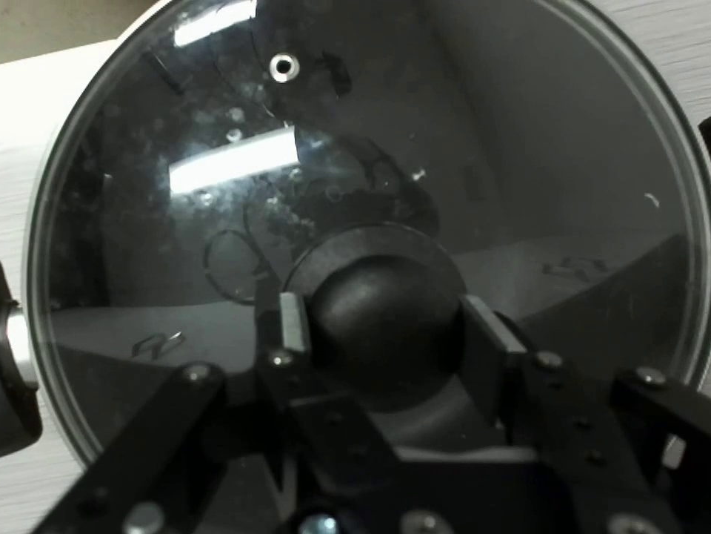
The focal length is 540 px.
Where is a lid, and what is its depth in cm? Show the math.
Position in the image: (462, 124)
Endpoints: (28, 244), (699, 155)
Size in the image = √((699 - 28)² + (244 - 155)²) = 677 px
Actual size ≈ 24.4 cm
Depth = focal length × actual size / size in the image = 540 × 24.4 / 677 = 19.5 cm
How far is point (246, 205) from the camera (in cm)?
19.9
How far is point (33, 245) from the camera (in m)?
0.21
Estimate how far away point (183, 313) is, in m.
0.21
